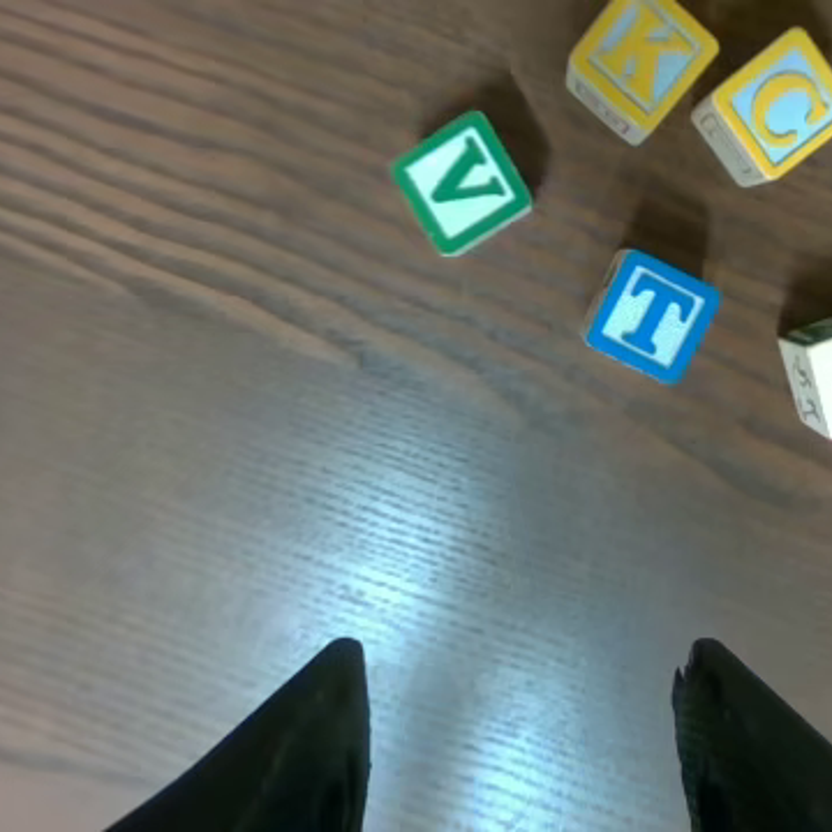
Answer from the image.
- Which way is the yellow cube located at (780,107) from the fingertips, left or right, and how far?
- 3 inches to the right
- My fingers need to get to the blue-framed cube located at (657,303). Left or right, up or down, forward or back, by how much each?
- 2 inches to the right; 0 inches up; 5 inches forward
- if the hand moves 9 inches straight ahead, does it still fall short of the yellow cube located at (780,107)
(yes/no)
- No
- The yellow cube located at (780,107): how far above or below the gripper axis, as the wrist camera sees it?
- 2 inches up
